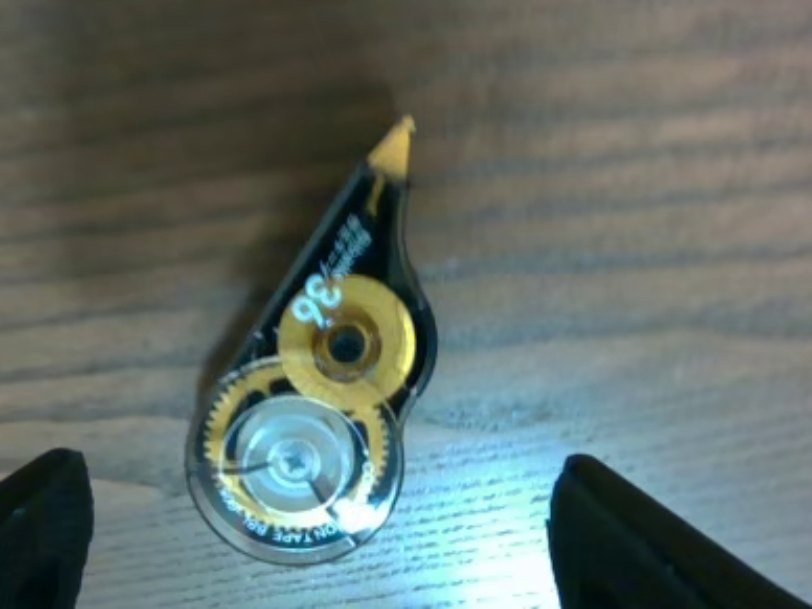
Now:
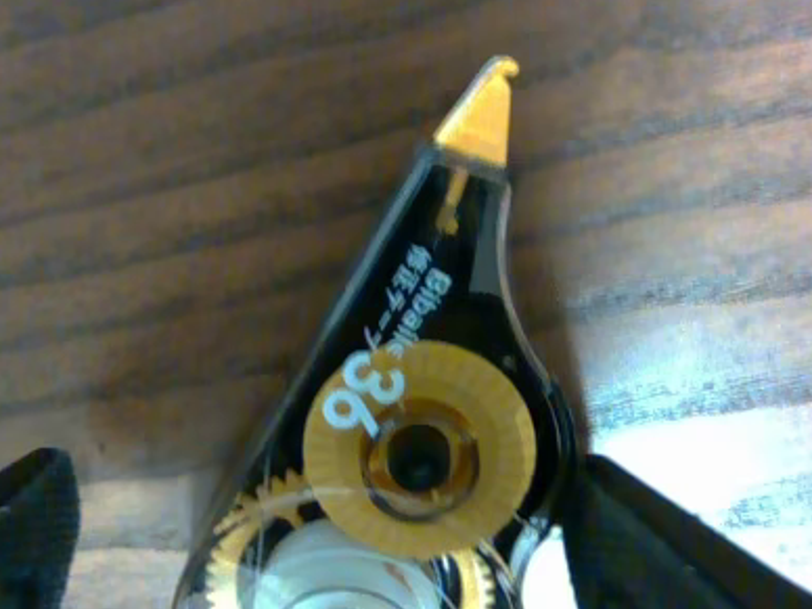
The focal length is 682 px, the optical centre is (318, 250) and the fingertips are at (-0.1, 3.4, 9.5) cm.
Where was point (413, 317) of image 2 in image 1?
[348, 257]
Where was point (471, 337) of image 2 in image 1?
[381, 273]
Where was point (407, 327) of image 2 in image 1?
[344, 262]
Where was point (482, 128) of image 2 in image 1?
[393, 157]
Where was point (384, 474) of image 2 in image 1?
[325, 351]
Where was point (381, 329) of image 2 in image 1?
[330, 263]
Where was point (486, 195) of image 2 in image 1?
[394, 194]
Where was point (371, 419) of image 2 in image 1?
[320, 316]
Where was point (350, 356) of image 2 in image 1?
[311, 277]
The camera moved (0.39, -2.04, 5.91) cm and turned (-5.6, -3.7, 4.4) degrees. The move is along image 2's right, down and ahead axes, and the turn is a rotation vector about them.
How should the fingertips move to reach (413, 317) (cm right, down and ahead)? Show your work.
Same point in image 1: (348, 257)
Lens distortion: small
Corrected for the turn = (348, 257) rotated by (5.6, 3.7, -4.4) degrees = (390, 186)
Parallax in y = 186 - 317 = -131 px
Pixels from centre = 186 - 250 = -64 px
Depth = (focal length · move down - pixels from centre · move ahead) / parallax = (682 · (-2.04) - (-64) · 5.91) / (-131) = (-1391.28 - (-378.24)) / (-131) = -1013.04 / (-131) = 7.7 cm
Right of the camera = (x - centre x) · depth / focal length = (413 - 318) · 7.7 / 682 = 1.1 cm
Down from the camera = (y - centre y) · depth / focal length = (317 - 250) · 7.7 / 682 = 0.8 cm
Offset = (right, down, depth) - fingertips = (1.1, 0.8, 7.7) - (-0.1, 3.4, 9.5) = (1.2, -2.6, -1.8) cm
Would closing now pinch that exact spot? no
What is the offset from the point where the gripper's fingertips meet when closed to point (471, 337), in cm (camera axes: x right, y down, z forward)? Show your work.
Same point in image 1: (381, 273)
Lens distortion: small
Corrected for the turn = (381, 273) rotated by (5.6, 3.7, -4.4) degrees = (425, 200)
Parallax in y = 200 - 337 = -137 px
Pixels from centre = 200 - 250 = -50 px
Depth = (focal length · move down - pixels from centre · move ahead) / parallax = (682 · (-2.04) - (-50) · 5.91) / (-137) = (-1391.28 - (-295.5)) / (-137) = -1095.78 / (-137) = 8.0 cm
Right of the camera = (x - centre x) · depth / focal length = (471 - 318) · 8.0 / 682 = 1.8 cm
Down from the camera = (y - centre y) · depth / focal length = (337 - 250) · 8.0 / 682 = 1.0 cm
Offset = (right, down, depth) - fingertips = (1.8, 1.0, 8.0) - (-0.1, 3.4, 9.5) = (1.9, -2.4, -1.5) cm
Would closing now pinch that exact spot? no
